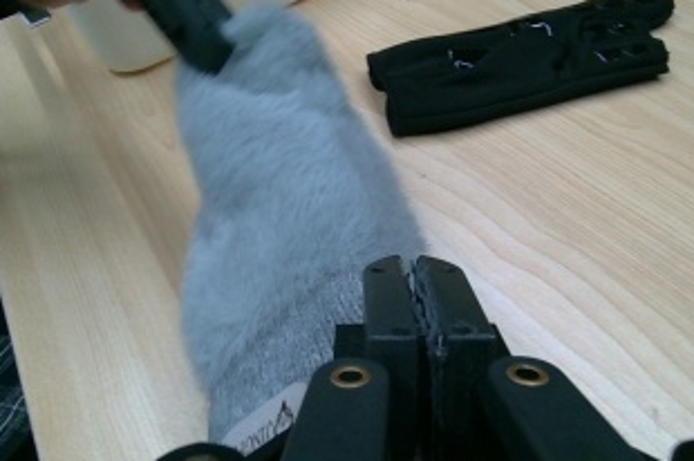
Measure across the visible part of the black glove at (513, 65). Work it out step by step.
Actual size ≈ 17.6 cm
Opposite edges: (388, 94), (650, 35)
Size in pixels = sqrt((650 - 388)^2 + (94 - 35)^2) = 269 px
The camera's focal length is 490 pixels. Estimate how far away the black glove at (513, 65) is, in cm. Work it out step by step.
Depth = focal length * actual size / size in pixels = 490 * 17.6 / 269 = 32.1 cm
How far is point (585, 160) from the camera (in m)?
0.275
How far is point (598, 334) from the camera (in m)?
0.214
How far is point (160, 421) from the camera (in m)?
0.213
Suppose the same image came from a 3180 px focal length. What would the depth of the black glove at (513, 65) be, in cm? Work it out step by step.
Depth = focal length * actual size / size in pixels = 3180 * 17.6 / 269 = 208.1 cm
